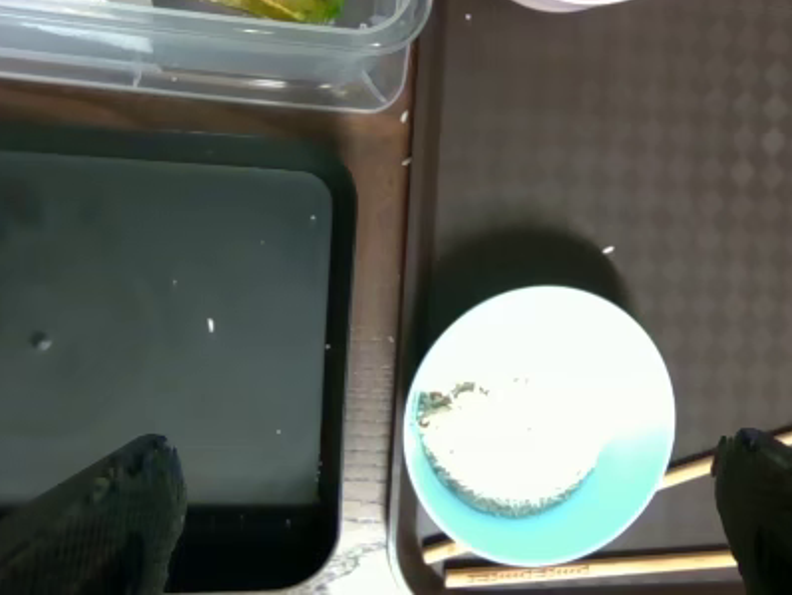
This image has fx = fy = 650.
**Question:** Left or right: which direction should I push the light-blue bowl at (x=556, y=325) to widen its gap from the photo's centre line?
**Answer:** right

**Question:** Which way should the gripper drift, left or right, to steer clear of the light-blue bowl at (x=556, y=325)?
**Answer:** left

